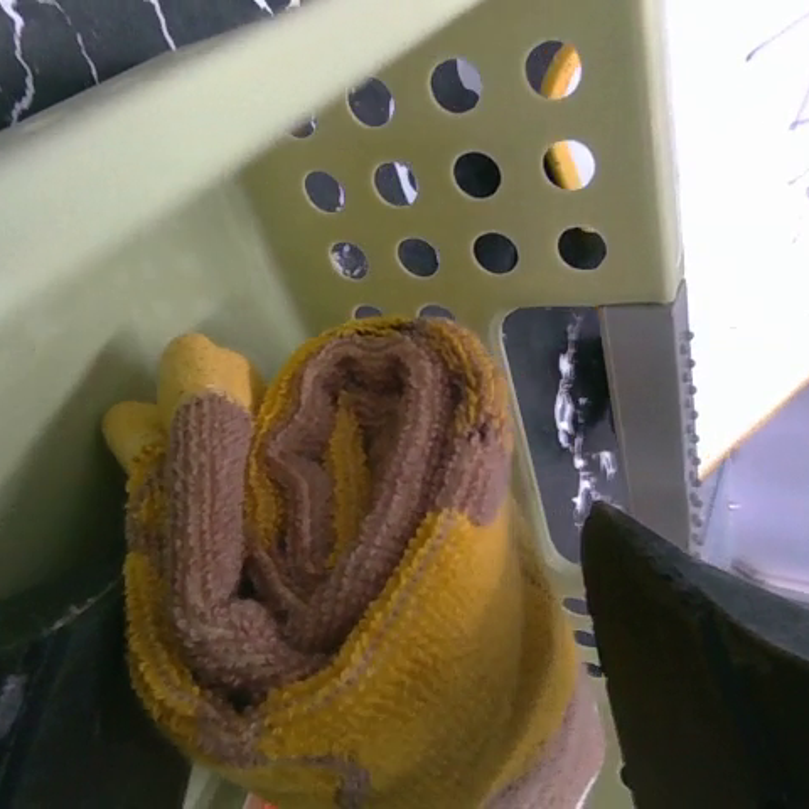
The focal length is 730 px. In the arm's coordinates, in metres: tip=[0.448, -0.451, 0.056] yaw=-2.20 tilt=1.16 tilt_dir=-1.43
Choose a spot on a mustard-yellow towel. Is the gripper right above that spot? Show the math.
Mustard-yellow towel: at (354, 666)
Going straight down, the gripper lands at: (291, 482)
Error right in the picture ~ -0.061 m (as if seen from straight overhead; perspective puts the point's pixel right of the landing spot)
Error up in the picture ~ 0.002 m
Picture right, in the arm's axes = (cos(yaw), sin(yaw)) = (cos(-2.20), sin(-2.20)) = (-0.589, -0.808)
Picture up, in the arm's axes = (-sin(yaw), cos(yaw)) = (0.808, -0.589)
Move = error right * picture right + error up * picture up = -0.061 * (-0.589, -0.808) + 0.002 * (0.808, -0.589) = (0.038, 0.048) m
Goal = tip + move = (0.448, -0.451) + (0.038, 0.048) = (0.486, -0.403) m
Length of the move = sqrt(0.038**2 + 0.048**2) = 0.061 m
Lined up (within 0.02 m)? 0.061 >= 0.02, so no
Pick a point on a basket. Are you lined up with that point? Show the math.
Basket: at (196, 236)
Going straight down, the gripper lands at: (291, 482)
Error right in the picture ~ -0.024 m
Error up in the picture ~ 0.053 m
Picture right, in the arm's axes = (cos(yaw), sin(yaw)) = (cos(-2.20), sin(-2.20)) = (-0.589, -0.808)
Picture up, in the arm's axes = (-sin(yaw), cos(yaw)) = (0.808, -0.589)
Move = error right * picture right + error up * picture up = -0.024 * (-0.589, -0.808) + 0.053 * (0.808, -0.589) = (0.057, -0.012) m
Goal = tip + move = (0.448, -0.451) + (0.057, -0.012) = (0.505, -0.463) m
Length of the move = sqrt(0.057**2 + (-0.012)**2) = 0.058 m
Lined up (within 0.02 m)? 0.058 >= 0.02, so no
